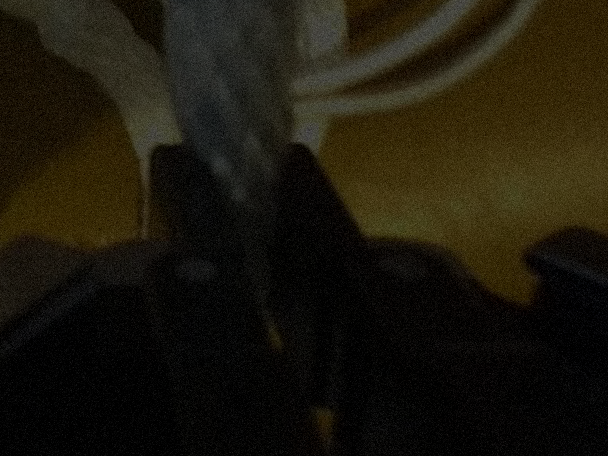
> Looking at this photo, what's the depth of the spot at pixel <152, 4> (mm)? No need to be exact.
299
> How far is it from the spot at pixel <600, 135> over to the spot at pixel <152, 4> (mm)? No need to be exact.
127
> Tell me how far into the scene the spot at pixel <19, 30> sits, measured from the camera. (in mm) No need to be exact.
297
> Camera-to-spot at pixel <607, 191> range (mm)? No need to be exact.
341
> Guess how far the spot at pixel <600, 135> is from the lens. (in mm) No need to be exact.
334
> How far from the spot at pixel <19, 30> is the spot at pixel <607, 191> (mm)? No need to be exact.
168
